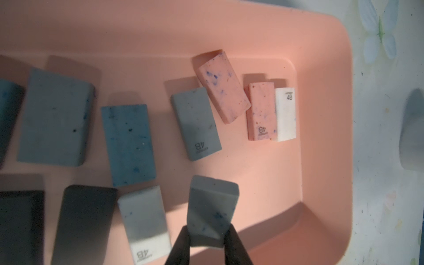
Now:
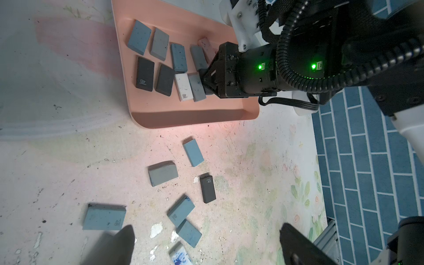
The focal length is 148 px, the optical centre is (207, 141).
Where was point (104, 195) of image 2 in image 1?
out of view
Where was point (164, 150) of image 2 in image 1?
out of view
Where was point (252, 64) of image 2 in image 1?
moved
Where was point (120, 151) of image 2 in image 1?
out of view
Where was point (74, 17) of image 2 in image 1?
out of view
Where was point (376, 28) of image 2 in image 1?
moved
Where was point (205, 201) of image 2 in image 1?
out of view
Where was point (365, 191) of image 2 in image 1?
out of view
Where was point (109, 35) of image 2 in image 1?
out of view
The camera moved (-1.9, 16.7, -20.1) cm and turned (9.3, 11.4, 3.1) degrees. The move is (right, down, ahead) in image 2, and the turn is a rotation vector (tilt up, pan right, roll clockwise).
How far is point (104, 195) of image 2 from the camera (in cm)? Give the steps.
In image 1: out of view, so can't triangulate
Depth ≈ 20.6 cm
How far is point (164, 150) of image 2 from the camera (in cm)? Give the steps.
In image 1: out of view, so can't triangulate
Depth ≈ 25.7 cm
